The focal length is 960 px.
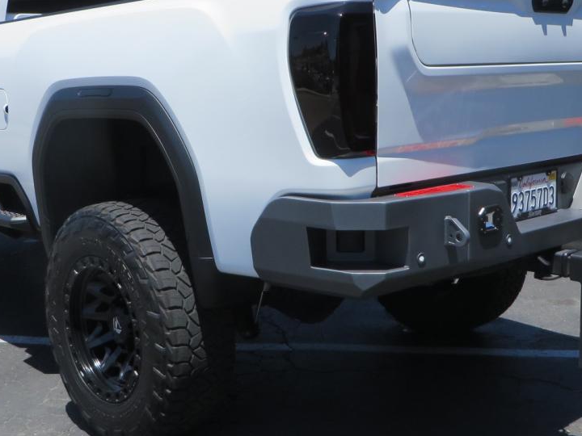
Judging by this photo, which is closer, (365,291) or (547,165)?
(365,291)

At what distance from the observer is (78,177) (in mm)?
4050

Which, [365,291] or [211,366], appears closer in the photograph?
[365,291]

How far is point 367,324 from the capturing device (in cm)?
569

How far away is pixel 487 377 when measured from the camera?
4.74 m

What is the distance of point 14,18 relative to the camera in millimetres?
4583

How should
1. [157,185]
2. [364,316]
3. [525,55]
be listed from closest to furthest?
[525,55] → [157,185] → [364,316]

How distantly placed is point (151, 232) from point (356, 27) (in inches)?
46.3

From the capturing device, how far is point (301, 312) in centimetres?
372

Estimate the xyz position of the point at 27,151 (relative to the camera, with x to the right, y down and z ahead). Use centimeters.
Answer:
(-114, -29, 407)

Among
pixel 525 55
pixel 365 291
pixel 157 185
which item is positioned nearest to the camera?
pixel 365 291

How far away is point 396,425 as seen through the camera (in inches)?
162

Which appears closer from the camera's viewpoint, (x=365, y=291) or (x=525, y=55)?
(x=365, y=291)

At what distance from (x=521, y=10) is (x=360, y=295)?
123 centimetres

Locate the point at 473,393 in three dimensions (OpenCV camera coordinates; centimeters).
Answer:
(85, 82, 452)

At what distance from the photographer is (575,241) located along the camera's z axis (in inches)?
145

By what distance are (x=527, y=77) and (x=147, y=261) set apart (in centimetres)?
151

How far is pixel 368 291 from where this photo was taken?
9.49 feet

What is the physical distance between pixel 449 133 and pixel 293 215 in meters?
0.61

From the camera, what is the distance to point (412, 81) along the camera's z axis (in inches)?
118

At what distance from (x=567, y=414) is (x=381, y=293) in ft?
5.52

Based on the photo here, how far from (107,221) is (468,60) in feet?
4.79

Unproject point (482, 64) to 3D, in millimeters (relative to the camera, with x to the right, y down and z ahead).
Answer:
(643, -518, 3221)
